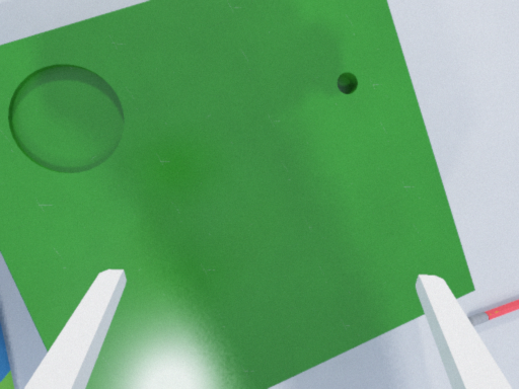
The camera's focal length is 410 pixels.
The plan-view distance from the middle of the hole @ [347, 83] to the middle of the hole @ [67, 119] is 129 mm.
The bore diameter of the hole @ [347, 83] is 11 mm.
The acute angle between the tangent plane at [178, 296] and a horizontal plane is 0°.
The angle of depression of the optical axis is 78°.
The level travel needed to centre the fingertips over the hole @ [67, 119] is 85 mm.
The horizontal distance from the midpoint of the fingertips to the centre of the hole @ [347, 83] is 90 mm.
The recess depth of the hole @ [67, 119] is 4 mm.
